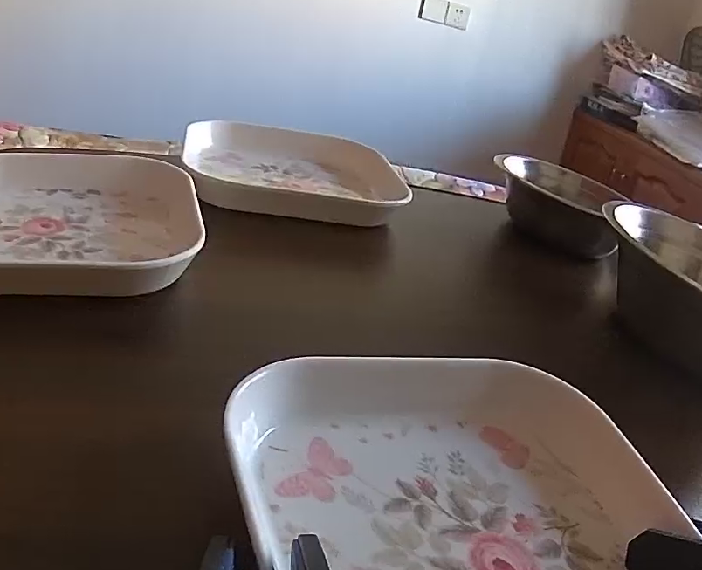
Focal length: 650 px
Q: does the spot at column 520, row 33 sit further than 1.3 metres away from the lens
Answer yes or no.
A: yes
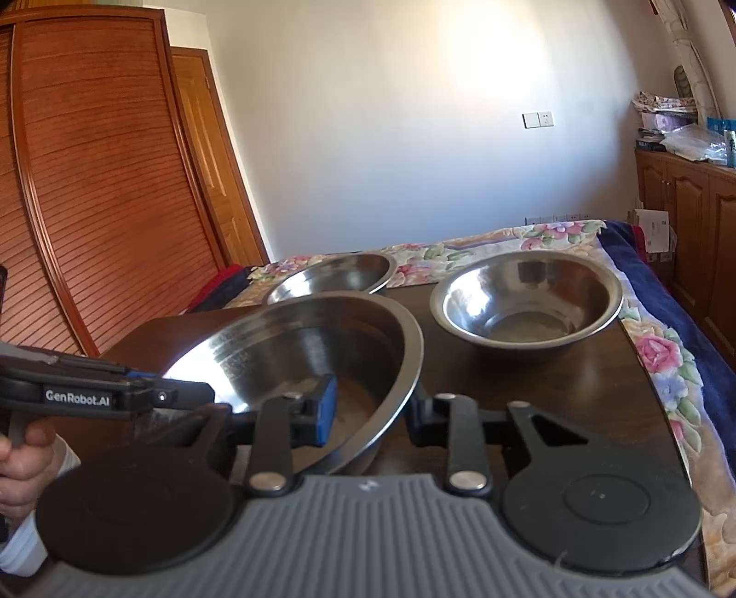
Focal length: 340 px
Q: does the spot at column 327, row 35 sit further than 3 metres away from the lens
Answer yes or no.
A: no
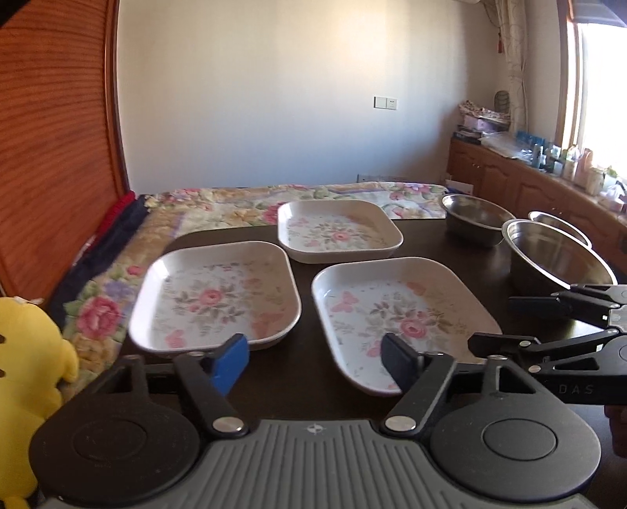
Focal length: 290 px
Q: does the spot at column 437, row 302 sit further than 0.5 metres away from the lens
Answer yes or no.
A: no
